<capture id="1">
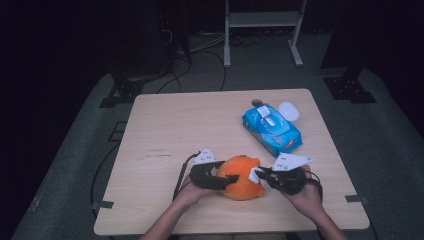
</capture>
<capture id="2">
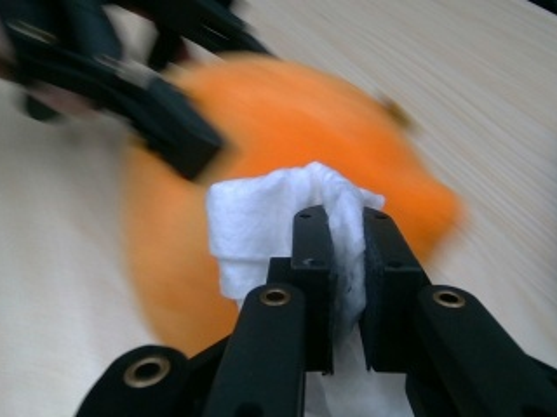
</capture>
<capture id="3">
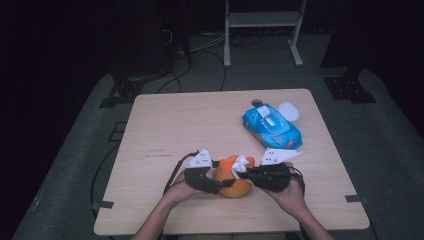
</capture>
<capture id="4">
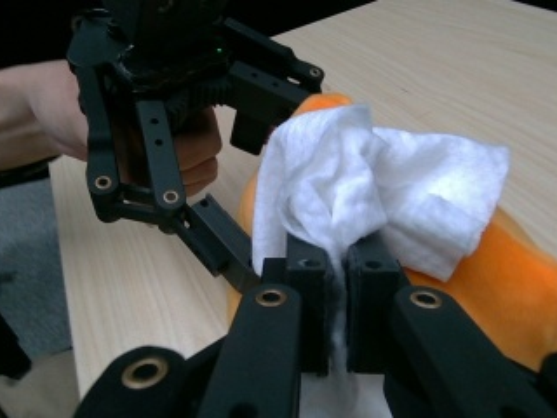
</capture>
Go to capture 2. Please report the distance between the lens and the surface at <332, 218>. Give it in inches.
3.7
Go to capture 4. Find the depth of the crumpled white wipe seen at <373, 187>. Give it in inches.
3.5
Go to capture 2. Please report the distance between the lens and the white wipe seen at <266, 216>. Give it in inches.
3.6
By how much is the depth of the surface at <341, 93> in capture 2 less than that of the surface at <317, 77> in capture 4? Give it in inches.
1.9
